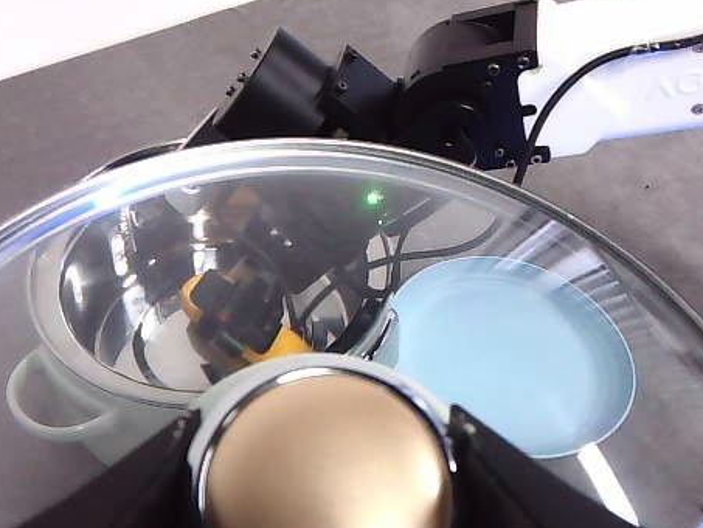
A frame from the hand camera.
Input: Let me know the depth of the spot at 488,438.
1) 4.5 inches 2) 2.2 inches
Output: 1) 4.5 inches
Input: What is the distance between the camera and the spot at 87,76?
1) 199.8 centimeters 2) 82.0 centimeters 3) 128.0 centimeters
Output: 2) 82.0 centimeters
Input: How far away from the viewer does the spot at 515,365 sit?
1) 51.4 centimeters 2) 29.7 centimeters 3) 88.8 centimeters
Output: 1) 51.4 centimeters
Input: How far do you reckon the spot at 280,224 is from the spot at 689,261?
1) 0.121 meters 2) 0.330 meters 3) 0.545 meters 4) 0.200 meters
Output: 3) 0.545 meters
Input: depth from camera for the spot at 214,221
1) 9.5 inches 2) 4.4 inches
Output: 1) 9.5 inches
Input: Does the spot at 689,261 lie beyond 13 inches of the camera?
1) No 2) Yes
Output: 2) Yes
